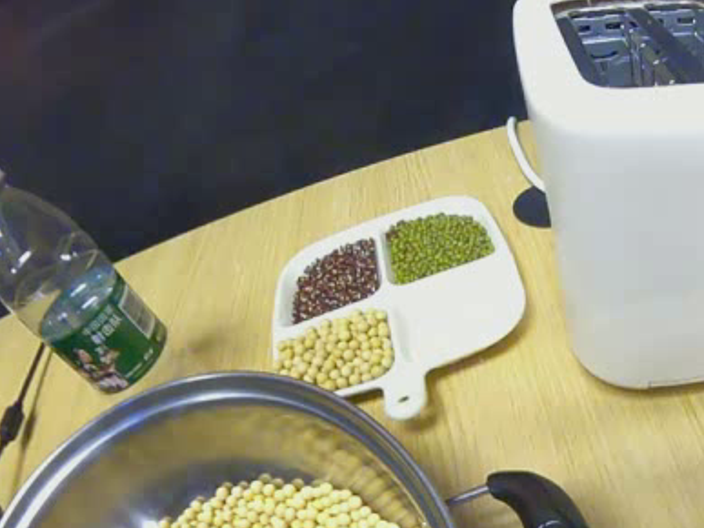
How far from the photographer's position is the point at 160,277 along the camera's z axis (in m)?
0.55

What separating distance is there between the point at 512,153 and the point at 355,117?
17.4 centimetres

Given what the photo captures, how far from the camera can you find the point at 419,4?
50.1cm

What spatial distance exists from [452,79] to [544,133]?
390mm

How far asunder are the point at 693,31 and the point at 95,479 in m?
0.41

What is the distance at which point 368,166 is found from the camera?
57.1 centimetres

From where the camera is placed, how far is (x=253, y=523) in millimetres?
268

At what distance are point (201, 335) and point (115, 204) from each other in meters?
0.29

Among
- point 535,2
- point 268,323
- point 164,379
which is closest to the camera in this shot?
point 535,2

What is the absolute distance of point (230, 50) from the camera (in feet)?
1.75

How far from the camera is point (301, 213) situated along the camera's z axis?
53.5 centimetres

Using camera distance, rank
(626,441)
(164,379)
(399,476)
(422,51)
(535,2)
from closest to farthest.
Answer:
(399,476) → (626,441) → (535,2) → (164,379) → (422,51)

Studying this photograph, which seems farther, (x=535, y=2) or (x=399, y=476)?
(x=535, y=2)

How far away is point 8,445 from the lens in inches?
17.44

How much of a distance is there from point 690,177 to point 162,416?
269 mm

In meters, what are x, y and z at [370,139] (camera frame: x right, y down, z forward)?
(0.015, -0.146, 0.592)

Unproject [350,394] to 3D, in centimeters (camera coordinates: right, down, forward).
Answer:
(-0.2, 7.9, 30.7)

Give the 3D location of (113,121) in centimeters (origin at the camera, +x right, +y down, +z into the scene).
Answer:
(-25.9, -17.7, 57.3)

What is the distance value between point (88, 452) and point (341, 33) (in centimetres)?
44.9

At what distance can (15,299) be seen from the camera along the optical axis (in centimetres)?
28.1

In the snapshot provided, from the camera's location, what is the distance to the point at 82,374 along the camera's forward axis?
31.2cm

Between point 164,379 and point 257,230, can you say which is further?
point 257,230
